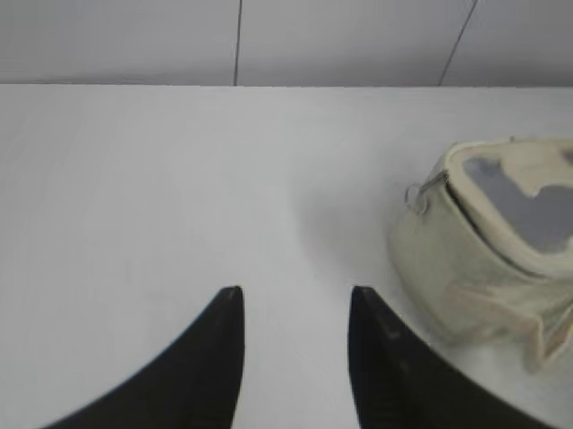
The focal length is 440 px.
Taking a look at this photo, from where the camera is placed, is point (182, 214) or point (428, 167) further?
point (428, 167)

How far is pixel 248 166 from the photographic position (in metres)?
0.559

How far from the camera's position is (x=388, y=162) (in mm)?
602

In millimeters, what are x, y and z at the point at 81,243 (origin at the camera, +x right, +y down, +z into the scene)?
(-208, 44, 450)

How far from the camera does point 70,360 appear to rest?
37.2 cm

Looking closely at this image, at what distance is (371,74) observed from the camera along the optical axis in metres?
0.763

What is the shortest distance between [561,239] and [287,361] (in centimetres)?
24.7

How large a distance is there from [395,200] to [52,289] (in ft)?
1.280

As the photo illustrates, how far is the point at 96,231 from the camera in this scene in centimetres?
46.2

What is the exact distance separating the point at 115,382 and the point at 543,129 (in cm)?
69.5

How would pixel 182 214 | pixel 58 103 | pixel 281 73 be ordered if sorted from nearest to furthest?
pixel 182 214, pixel 58 103, pixel 281 73

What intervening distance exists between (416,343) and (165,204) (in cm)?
44.3

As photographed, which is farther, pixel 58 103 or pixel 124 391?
pixel 58 103

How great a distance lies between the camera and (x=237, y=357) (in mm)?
107

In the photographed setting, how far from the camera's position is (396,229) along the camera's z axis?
48.1 cm

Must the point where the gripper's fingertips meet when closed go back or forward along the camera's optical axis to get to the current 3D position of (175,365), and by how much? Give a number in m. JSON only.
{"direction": "back", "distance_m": 0.041}

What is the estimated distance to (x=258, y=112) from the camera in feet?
2.095

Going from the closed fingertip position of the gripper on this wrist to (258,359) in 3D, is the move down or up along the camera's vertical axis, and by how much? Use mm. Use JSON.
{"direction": "down", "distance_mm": 107}

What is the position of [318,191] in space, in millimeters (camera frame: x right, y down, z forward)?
(40, -10, 547)

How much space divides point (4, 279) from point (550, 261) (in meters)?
0.466

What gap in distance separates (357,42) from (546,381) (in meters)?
0.530

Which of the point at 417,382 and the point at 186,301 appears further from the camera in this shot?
the point at 186,301

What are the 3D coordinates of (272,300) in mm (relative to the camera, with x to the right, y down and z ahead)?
(-14, 100, 436)

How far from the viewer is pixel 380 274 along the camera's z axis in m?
0.475

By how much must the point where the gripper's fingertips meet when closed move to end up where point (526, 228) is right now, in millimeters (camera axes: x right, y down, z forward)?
(186, -13, 229)

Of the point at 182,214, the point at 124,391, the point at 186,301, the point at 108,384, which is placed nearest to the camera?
the point at 124,391

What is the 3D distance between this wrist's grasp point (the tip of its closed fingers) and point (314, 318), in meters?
0.320
